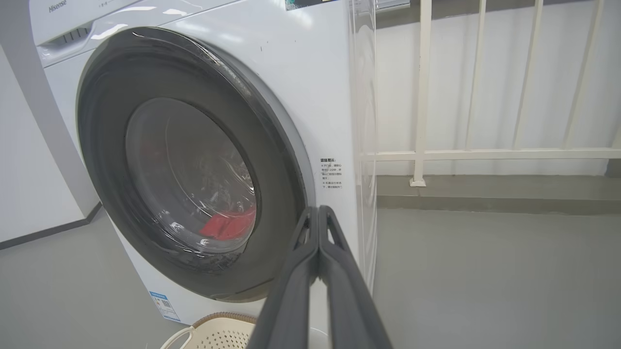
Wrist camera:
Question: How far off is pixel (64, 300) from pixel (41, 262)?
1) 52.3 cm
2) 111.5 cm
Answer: 1

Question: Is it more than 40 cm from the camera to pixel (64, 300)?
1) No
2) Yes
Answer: 2

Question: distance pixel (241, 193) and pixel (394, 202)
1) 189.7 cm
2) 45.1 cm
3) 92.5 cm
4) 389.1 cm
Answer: 3

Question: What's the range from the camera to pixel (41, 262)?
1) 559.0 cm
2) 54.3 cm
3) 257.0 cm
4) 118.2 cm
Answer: 4

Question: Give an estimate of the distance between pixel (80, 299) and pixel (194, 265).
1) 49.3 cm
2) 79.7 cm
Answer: 2

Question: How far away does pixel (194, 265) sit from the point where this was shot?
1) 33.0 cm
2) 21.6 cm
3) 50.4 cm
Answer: 3

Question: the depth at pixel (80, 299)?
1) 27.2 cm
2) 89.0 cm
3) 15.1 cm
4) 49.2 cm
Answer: 2

